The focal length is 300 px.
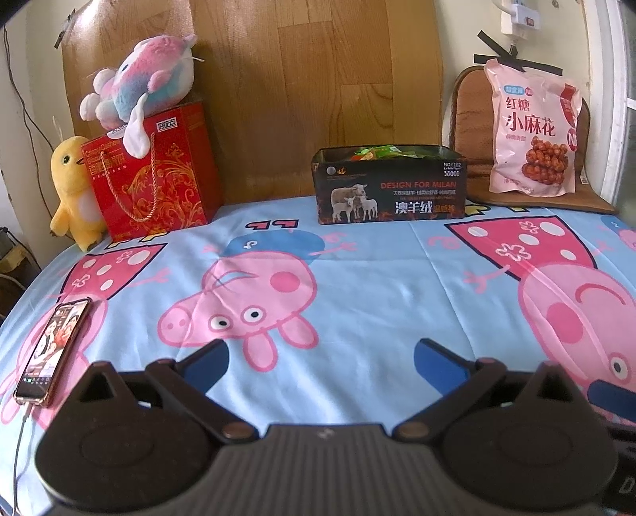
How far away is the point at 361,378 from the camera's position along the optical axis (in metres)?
0.190

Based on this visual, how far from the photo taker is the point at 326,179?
35.1cm

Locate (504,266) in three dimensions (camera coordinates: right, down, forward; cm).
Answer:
(18.5, -0.6, 26.8)

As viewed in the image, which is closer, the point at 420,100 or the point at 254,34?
the point at 254,34

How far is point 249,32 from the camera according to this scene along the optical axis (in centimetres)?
35.2

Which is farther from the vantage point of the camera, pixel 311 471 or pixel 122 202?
pixel 122 202

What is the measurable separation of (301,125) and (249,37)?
7.34 inches

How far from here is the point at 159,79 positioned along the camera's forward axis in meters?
0.285

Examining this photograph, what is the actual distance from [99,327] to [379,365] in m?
0.289

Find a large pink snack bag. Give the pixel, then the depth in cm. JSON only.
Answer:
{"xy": [533, 131], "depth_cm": 34.8}

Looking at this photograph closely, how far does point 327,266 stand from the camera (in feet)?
0.993

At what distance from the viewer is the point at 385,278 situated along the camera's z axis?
0.899 feet

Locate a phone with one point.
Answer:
[52,349]

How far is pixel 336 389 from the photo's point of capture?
0.607ft

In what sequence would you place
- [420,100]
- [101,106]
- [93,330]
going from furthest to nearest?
[420,100] > [101,106] > [93,330]

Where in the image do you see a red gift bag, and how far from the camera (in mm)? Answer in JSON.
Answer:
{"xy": [151, 183], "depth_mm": 387}

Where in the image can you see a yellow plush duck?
(74, 191)

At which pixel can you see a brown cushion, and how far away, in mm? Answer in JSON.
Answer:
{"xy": [557, 199], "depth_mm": 388}

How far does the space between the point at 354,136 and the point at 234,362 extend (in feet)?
1.374

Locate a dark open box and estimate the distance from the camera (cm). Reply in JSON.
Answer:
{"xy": [390, 187], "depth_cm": 35.1}

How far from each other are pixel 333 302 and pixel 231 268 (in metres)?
0.127

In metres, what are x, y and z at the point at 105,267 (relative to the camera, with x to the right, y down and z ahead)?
(-0.333, -0.007, 0.358)

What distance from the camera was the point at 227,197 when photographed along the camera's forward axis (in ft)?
1.702
